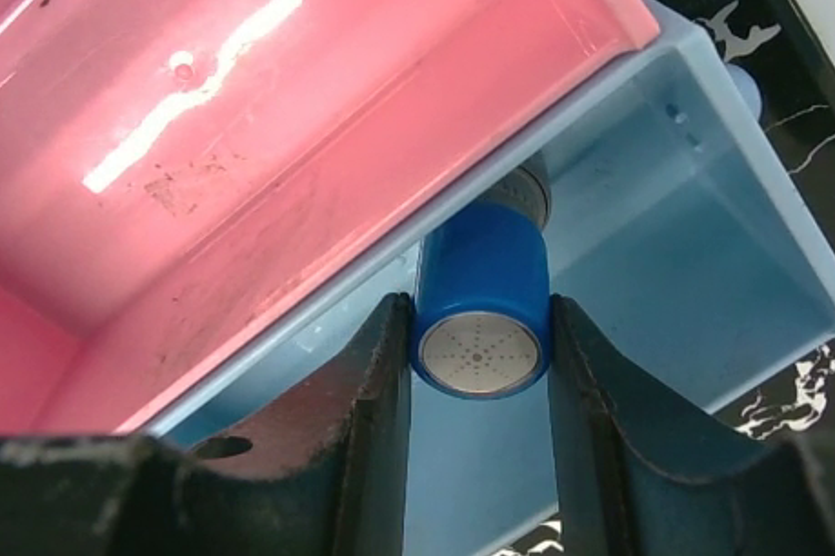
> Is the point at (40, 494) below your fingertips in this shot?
Yes.
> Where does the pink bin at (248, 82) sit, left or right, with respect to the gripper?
That's left.
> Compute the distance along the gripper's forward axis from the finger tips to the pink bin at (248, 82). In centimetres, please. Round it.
5 centimetres more.
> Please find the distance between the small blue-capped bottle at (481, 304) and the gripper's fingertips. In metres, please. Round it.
My estimate: 0.03 metres.
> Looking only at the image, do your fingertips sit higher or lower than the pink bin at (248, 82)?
In the image, the fingertips appear lower than the pink bin at (248, 82).
